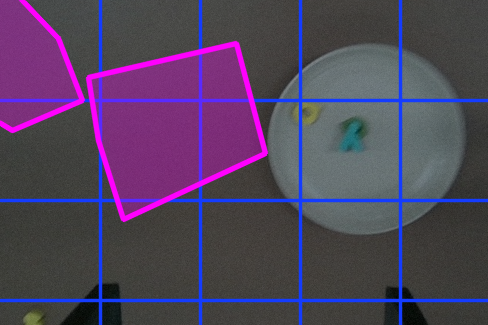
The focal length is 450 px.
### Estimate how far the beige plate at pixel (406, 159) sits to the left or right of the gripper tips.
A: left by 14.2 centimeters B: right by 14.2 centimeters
B

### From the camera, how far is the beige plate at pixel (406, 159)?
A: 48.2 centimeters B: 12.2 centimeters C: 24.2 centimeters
A

